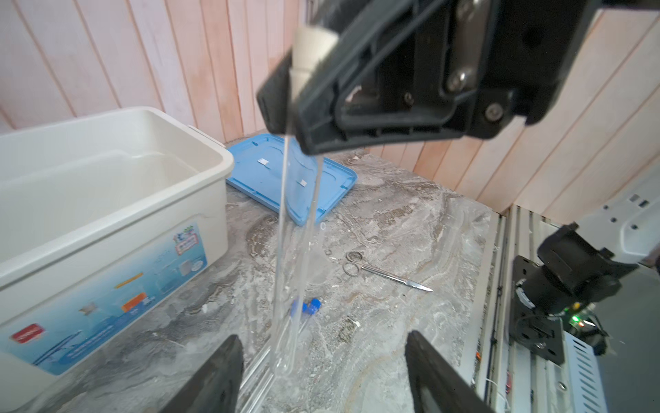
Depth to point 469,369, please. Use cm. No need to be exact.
Roughly 32 cm
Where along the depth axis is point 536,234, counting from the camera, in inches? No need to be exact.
Roughly 22 in
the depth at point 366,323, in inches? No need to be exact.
Roughly 14 in
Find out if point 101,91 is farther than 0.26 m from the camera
Yes
